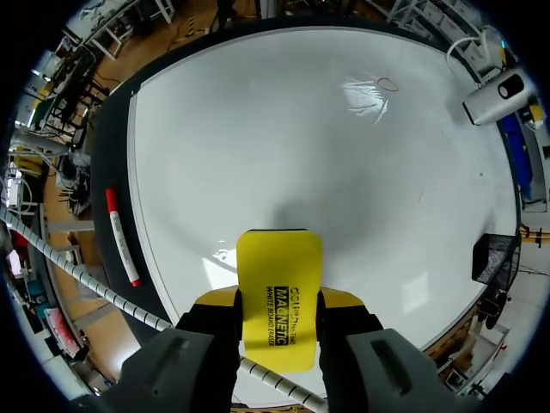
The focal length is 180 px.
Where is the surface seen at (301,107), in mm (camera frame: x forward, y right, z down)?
(178, 24, -115)

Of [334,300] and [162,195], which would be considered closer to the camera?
[334,300]

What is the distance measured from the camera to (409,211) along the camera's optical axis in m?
0.173

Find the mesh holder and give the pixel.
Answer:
[494, 259]

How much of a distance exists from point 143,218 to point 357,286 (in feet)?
0.858

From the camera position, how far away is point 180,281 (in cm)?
17.4

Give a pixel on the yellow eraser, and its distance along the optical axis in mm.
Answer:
(277, 297), 89 mm

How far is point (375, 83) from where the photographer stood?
0.177 metres

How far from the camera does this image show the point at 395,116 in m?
0.176

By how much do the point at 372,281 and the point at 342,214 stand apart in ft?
0.280

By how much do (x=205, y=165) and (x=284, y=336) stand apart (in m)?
0.172

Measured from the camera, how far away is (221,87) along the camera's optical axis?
181 millimetres

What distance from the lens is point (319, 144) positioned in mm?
176

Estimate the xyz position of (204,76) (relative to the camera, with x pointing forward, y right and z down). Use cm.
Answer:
(18.2, -10.2, -18.4)

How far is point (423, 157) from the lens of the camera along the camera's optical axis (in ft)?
0.570

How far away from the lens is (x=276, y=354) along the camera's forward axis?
8.5cm

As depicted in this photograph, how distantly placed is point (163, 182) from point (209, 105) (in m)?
0.107

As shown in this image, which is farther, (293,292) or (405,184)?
(405,184)

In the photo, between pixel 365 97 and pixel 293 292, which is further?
pixel 365 97
